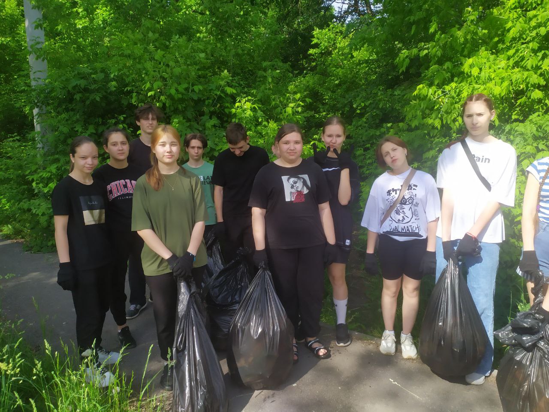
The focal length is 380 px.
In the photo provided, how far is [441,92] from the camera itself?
12.9 feet

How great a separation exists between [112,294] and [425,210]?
2.47 meters

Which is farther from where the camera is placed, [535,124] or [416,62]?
[416,62]

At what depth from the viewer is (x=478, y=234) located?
2.48 metres

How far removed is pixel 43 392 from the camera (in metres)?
2.11

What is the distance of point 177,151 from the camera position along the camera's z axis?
2.48m

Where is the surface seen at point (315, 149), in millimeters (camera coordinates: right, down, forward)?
(331, -452, 3064)

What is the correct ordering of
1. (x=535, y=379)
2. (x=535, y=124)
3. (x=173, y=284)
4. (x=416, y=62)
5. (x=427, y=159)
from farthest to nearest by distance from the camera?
(x=416, y=62) > (x=427, y=159) > (x=535, y=124) > (x=173, y=284) > (x=535, y=379)

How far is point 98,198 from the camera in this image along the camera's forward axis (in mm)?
2678

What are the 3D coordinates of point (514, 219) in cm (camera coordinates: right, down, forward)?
(206, 12, 326)

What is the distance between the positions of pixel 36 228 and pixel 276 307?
5.34 metres

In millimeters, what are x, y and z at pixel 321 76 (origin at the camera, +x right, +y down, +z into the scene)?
(1161, -3225, 9461)

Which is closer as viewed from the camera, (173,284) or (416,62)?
(173,284)

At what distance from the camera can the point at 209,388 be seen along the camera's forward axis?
2164 millimetres

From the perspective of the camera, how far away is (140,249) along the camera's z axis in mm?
3227

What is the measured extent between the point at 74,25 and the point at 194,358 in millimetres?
7365

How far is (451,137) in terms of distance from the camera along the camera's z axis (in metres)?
4.05

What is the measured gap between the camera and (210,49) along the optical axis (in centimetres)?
605

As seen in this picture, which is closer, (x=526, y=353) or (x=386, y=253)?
(x=526, y=353)

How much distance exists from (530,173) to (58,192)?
294 centimetres

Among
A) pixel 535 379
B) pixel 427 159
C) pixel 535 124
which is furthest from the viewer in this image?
pixel 427 159

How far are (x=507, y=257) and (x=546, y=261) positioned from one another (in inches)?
45.3

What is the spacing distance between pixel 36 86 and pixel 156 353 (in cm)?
513
